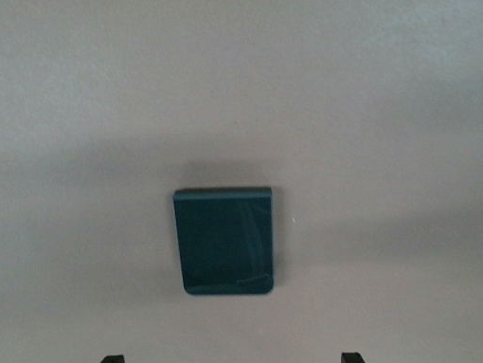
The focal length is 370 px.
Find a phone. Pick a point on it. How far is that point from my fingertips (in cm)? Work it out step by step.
Where the fingertips would meet: at (233, 360), depth: about 16.4 cm
Phone: at (225, 241), depth: about 27.0 cm
Ahead = object depth - fingertip depth = 27.0 - 16.4 = 10.6 cm
Right of the fingertips: about -1.3 cm
Down from the fingertips: about -4.9 cm
Straight-line distance = sqrt(ahead^2 + right^2 + down^2) = sqrt(10.6^2 + (-1.3)^2 + (-4.9)^2) = 11.7 cm
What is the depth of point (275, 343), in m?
0.319
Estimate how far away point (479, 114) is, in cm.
24.8
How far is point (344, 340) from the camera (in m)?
0.315
